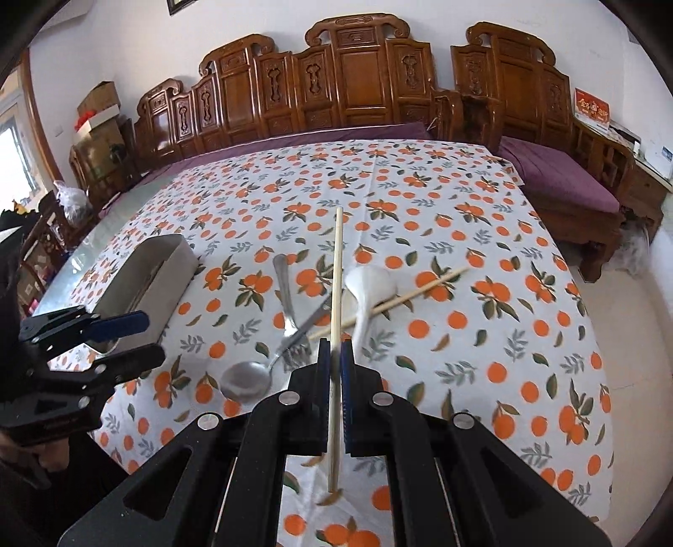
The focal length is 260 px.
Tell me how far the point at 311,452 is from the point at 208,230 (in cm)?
44.6

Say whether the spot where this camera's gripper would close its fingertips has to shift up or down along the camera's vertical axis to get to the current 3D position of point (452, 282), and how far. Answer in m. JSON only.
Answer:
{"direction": "up", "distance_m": 0.038}

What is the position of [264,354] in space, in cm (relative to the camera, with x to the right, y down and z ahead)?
(-7.0, 7.0, 24.5)

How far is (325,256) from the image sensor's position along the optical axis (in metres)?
0.326

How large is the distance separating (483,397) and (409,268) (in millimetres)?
166

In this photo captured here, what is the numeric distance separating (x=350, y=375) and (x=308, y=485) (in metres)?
0.140

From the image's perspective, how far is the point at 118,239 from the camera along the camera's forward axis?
519mm

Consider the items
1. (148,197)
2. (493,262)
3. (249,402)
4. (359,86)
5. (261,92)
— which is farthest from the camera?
(261,92)

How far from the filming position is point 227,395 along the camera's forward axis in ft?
0.713

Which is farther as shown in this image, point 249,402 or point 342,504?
point 249,402

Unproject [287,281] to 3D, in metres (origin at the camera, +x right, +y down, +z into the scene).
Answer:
(-0.057, -0.003, 0.307)

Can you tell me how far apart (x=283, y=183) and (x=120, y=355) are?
460mm

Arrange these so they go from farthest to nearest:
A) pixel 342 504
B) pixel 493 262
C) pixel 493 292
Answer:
1. pixel 493 262
2. pixel 493 292
3. pixel 342 504

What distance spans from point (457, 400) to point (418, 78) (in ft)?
4.390

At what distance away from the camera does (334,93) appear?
1.048 m

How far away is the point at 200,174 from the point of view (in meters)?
0.685

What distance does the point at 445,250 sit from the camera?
0.997ft

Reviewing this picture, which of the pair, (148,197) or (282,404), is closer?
(282,404)

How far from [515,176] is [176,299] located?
0.870 metres

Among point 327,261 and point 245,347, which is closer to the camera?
point 245,347

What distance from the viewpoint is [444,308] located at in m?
0.249

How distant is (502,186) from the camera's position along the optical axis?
0.397 metres

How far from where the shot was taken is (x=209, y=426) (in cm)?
6.4

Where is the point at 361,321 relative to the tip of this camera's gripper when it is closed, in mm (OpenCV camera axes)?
(24, -1, 113)

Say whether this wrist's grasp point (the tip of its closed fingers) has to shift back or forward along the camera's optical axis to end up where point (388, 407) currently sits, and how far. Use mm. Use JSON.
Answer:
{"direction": "back", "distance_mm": 55}

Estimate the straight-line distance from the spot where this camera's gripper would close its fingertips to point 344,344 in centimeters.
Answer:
1.6

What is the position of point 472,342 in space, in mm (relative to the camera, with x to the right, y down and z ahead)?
(131, 56, 217)
